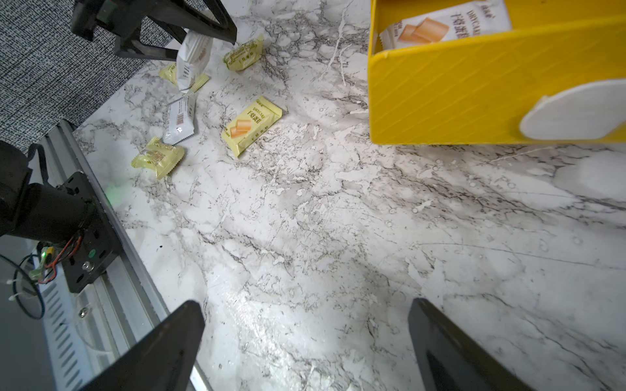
### Camera-to-spot at pixel [292, 325] range (millimeters)? No need to be exact. Number only.
198

### Depth-wise, the spot at pixel [323, 139] or the spot at pixel [553, 272]: which comes first?
spot at pixel [553, 272]

### Please tell me the depth of the spot at pixel [182, 260] as seen from the camera. Use millimeters. No need to be exact. Number only.
258

### The spot at pixel [110, 93] is how far from the camera (millimeters)? No need to be exact. Number only.
537

### whether the spot at pixel [88, 100] is farther from the viewer than the spot at pixel [278, 62]
Yes

### Measure how far the spot at pixel [278, 62] and the spot at pixel [323, 139] are from each other. Use millimeters. No need to be exact. Number only.
186

